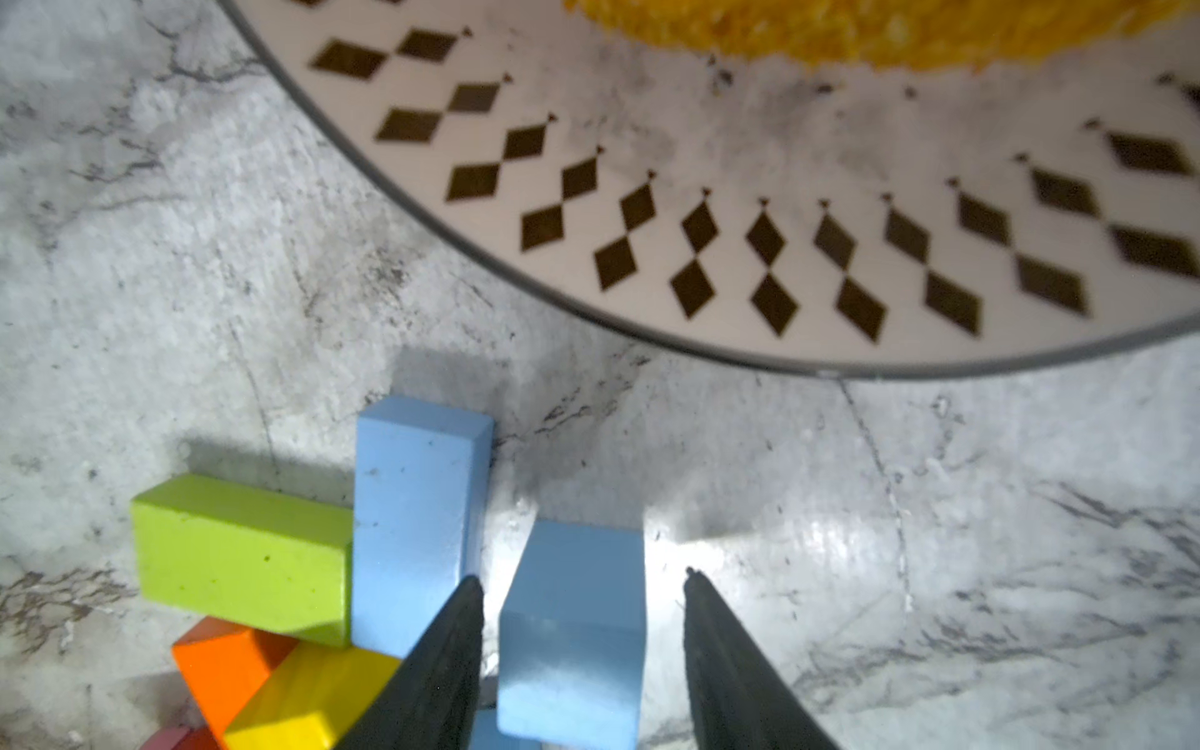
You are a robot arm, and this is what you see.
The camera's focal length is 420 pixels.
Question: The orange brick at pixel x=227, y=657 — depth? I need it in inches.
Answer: 5 in

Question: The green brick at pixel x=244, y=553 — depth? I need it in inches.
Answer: 4 in

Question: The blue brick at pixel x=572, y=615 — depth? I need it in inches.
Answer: 3 in

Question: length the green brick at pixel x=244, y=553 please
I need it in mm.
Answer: 59 mm

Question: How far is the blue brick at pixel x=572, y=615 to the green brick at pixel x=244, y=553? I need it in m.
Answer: 0.09 m

